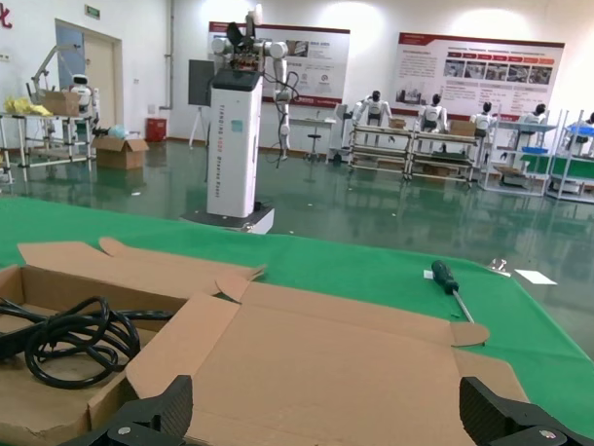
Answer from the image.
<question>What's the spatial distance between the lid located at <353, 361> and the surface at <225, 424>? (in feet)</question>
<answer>0.5</answer>
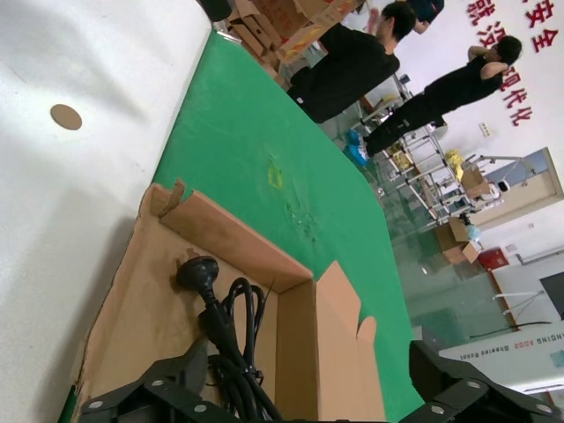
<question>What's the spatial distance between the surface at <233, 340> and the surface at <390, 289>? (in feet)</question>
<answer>1.6</answer>
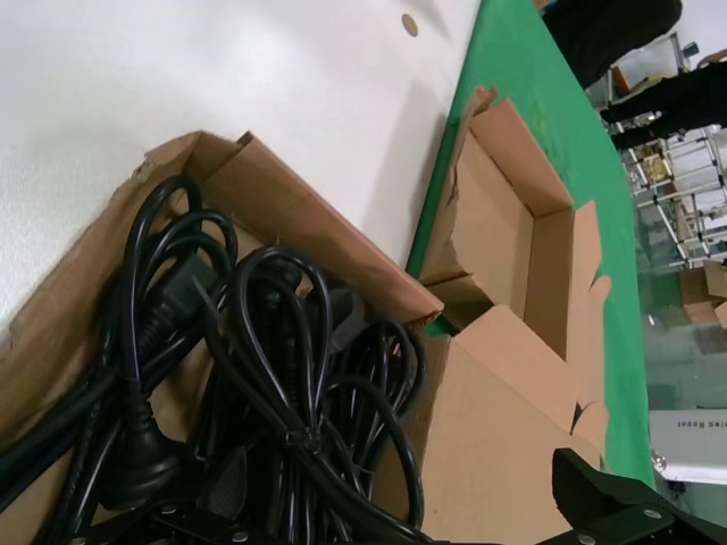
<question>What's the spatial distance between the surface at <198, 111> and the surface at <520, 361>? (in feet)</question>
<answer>1.0</answer>
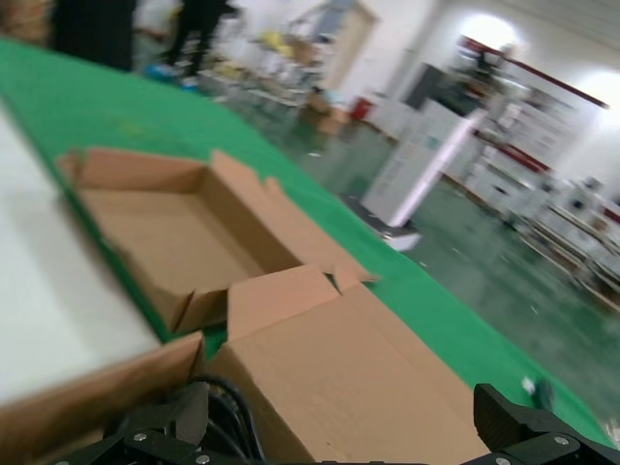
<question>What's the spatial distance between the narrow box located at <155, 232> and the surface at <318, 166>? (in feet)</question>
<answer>11.6</answer>
